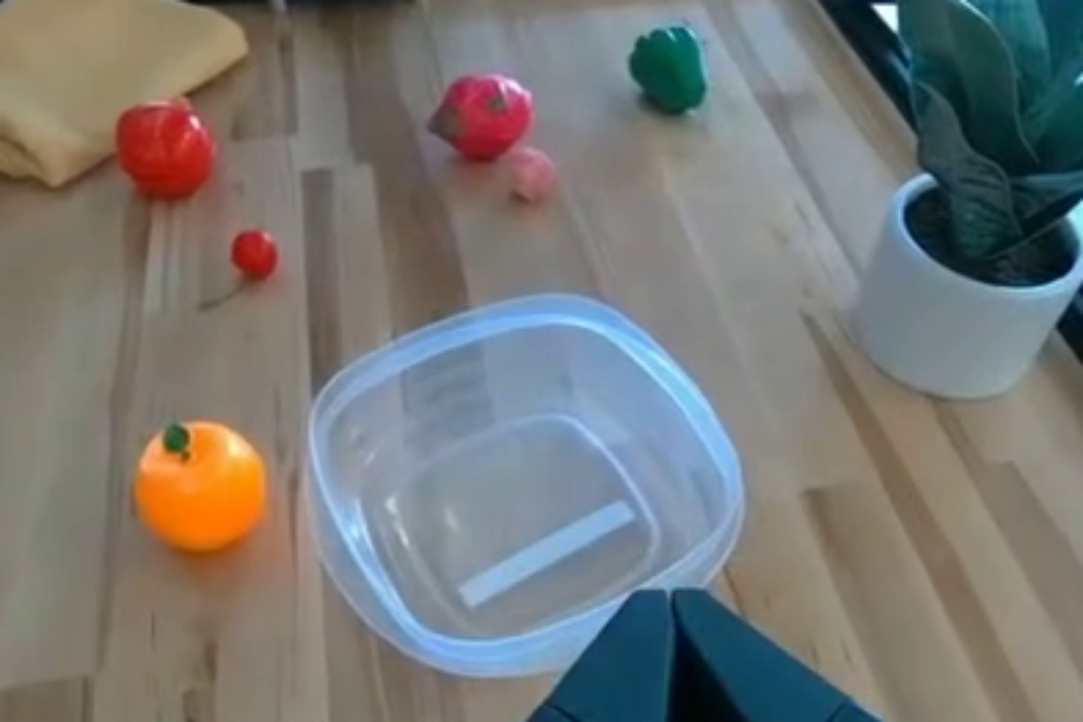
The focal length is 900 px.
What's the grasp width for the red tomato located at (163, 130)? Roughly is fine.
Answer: Approximately 0.05 metres.
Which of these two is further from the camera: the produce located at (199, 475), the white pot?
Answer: The white pot, it's more distant.
